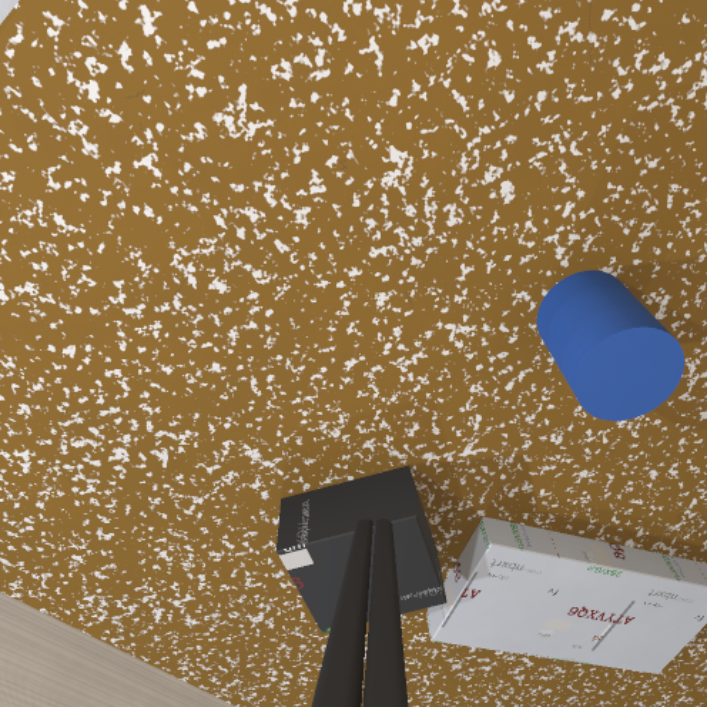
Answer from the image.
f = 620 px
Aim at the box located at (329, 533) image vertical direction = Down
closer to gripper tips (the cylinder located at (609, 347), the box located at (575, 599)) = The cylinder
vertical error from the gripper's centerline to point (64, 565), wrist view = Down by 15 cm
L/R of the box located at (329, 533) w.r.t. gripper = Left
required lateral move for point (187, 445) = Left
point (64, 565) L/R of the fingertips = Left
